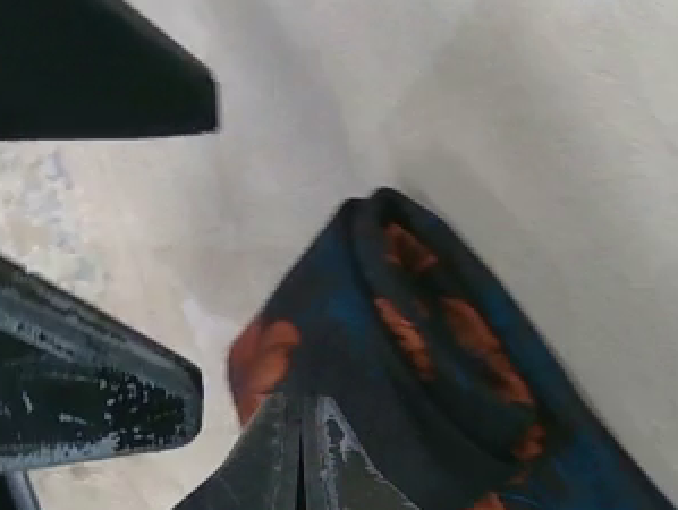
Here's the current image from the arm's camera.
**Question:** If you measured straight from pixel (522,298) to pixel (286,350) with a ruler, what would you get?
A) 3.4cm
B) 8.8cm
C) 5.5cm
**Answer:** C

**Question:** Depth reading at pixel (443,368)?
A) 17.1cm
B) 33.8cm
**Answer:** A

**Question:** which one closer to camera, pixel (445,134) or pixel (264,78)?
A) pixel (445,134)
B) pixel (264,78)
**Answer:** A

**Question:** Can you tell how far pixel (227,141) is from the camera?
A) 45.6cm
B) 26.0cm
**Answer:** B

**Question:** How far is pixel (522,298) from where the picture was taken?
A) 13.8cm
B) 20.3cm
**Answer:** B

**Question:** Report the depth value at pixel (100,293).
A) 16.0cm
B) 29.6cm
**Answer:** B

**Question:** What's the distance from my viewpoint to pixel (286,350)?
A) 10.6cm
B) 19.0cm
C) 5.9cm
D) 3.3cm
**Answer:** B

